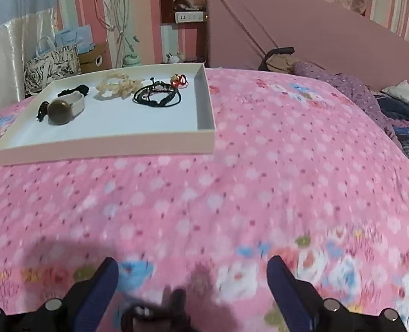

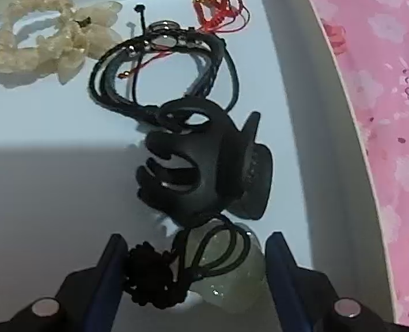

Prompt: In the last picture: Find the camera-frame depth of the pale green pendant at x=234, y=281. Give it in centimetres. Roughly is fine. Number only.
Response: 12

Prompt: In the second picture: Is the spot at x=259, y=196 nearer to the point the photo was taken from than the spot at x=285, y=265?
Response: No

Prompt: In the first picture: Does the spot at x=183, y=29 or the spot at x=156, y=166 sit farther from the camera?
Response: spot at x=183, y=29

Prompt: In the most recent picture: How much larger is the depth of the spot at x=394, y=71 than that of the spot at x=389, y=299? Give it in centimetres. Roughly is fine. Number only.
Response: 8

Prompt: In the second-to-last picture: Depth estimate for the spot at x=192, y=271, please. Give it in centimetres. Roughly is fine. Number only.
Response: 17

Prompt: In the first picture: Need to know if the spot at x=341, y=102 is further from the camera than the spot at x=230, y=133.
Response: Yes

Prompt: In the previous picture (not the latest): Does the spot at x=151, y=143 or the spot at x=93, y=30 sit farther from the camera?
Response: spot at x=93, y=30

